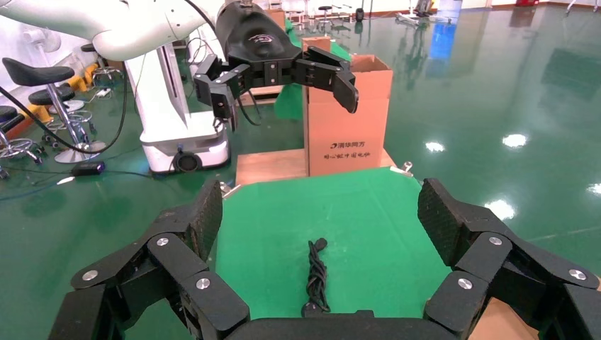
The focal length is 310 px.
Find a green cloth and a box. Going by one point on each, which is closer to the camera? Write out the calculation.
Green cloth: pixel (354, 208), depth ≈ 85.3 cm
Box: pixel (343, 134), depth ≈ 162.9 cm
Depths: 85.3 < 162.9
Closer: green cloth
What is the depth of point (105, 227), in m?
1.88
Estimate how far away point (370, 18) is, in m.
5.55
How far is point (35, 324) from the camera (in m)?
1.35
